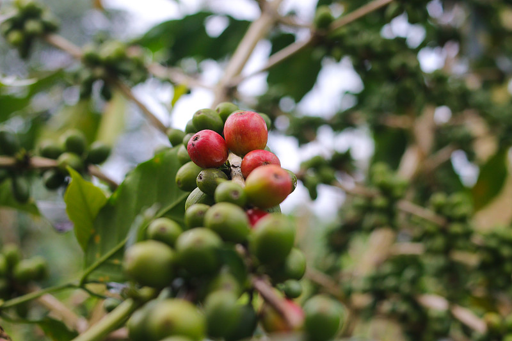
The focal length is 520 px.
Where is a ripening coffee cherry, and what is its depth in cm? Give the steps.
Location: (175, 320)
Endpoints: (147, 318), (205, 322)
Apparent span = √((205 - 147)² + (322 - 318)²) = 58 px
Real span ≈ 1.4 cm
Distance = focal length × real span / apparent span = 520 × 1.4 / 58 = 12.6 cm
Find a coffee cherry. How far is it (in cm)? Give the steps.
Location: (150, 263)
Endpoints: (124, 255), (174, 271)
Apparent span = √((174 - 124)² + (271 - 255)²) = 52 px
Real span ≈ 1.3 cm
Distance = focal length × real span / apparent span = 520 × 1.3 / 52 = 13.0 cm
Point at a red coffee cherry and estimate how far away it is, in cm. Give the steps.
Location: (245, 132)
Endpoints: (224, 137), (266, 126)
Apparent span = √((266 - 224)² + (137 - 126)²) = 43 px
Real span ≈ 1.5 cm
Distance = focal length × real span / apparent span = 520 × 1.5 / 43 = 18.1 cm
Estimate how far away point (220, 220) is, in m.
0.139
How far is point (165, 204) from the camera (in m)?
0.224
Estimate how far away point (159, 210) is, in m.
0.222
